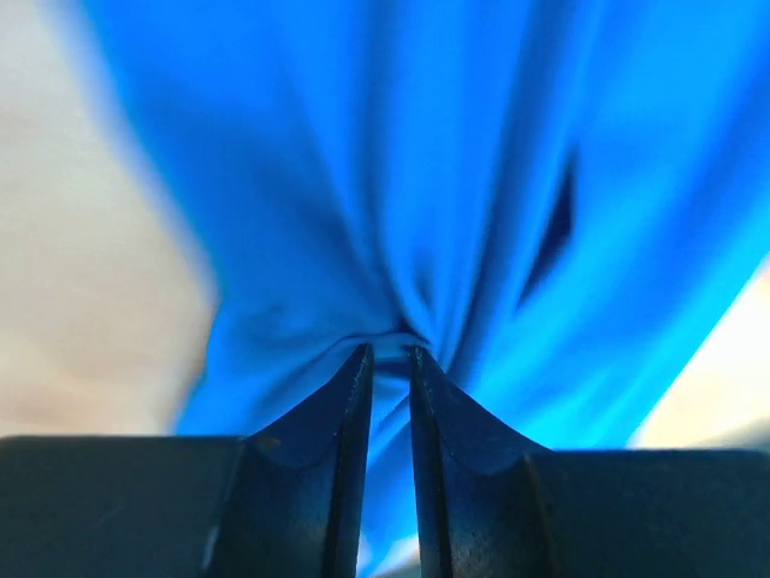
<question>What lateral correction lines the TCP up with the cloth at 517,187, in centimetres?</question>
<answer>Probably 3.4 centimetres to the right.</answer>
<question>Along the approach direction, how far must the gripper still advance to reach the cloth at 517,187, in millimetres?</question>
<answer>About 22 millimetres, forward only.</answer>
